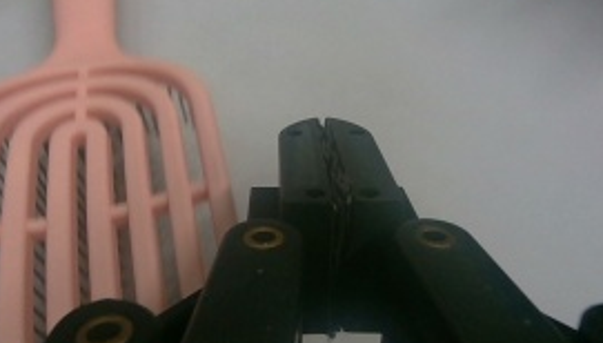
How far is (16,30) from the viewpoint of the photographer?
0.577 feet

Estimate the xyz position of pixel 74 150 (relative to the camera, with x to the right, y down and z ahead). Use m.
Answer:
(-0.058, -0.005, 0.119)

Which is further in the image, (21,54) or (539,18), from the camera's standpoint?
(539,18)

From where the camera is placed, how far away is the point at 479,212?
0.533ft

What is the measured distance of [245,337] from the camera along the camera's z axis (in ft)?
0.182

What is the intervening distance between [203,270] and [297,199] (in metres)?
0.022

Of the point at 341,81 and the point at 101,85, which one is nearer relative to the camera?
the point at 101,85

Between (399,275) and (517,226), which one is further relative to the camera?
(517,226)

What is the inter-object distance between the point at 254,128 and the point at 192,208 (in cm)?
6.7

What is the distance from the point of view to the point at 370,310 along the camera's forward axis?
8.3cm

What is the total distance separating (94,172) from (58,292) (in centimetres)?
2.9

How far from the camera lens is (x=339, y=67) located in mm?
188

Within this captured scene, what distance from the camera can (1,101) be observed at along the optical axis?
0.124 metres

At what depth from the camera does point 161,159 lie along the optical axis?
11.8 cm

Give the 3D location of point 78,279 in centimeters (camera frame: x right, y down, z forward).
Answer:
(-4.9, 2.4, 10.4)

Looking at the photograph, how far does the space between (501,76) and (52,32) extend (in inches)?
7.05

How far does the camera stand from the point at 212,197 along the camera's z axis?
0.094 meters

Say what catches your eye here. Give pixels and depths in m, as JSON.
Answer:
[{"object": "brush", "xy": [65, 234], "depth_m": 0.105}]
